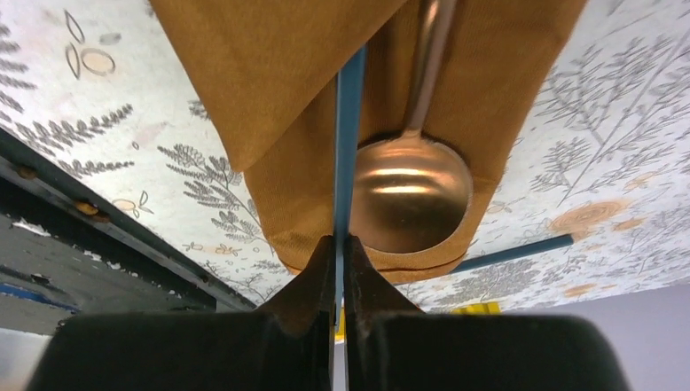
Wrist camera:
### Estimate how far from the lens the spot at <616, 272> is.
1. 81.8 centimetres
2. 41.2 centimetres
2. 41.2 centimetres

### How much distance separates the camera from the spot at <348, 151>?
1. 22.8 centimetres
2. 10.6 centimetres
2. 10.6 centimetres

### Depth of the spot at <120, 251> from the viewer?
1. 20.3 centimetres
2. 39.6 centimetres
1. 20.3 centimetres

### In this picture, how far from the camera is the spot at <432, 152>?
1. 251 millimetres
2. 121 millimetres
2. 121 millimetres

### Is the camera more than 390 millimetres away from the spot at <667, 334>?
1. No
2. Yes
2. Yes

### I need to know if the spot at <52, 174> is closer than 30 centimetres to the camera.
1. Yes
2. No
1. Yes

